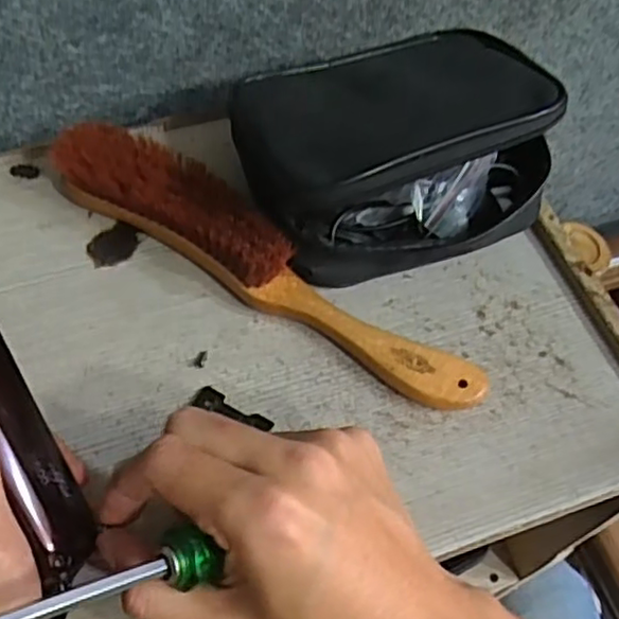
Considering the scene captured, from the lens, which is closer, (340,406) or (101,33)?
(340,406)

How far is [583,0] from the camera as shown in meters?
0.533

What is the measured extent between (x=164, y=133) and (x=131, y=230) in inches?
3.05

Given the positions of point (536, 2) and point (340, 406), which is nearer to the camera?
point (340, 406)

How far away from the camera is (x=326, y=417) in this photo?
13.64 inches

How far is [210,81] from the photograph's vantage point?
18.62 inches

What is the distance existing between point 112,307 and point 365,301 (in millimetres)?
137

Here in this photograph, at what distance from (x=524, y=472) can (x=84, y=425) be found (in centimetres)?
21.4

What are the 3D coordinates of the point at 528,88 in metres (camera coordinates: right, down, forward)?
(0.110, -0.111, 0.348)

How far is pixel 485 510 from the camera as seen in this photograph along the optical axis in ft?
1.059

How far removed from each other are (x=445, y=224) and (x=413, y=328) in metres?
0.060

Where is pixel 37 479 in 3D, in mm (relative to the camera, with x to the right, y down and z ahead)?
(-104, 65, 266)

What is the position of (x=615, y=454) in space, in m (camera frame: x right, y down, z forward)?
(0.152, 0.072, 0.342)

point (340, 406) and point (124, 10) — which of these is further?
point (124, 10)

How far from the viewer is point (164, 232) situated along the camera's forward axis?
1.274ft

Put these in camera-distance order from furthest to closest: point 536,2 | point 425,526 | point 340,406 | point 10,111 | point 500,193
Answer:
point 536,2
point 10,111
point 500,193
point 340,406
point 425,526

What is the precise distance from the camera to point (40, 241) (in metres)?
0.397

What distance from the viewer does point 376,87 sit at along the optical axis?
1.227 feet

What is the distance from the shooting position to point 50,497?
0.270 metres

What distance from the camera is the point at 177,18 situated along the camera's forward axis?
0.431m

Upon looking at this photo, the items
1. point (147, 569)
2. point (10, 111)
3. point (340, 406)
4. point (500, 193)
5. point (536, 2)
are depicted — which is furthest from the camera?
point (536, 2)

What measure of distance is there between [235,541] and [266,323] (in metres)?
0.156

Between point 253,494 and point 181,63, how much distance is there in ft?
1.051
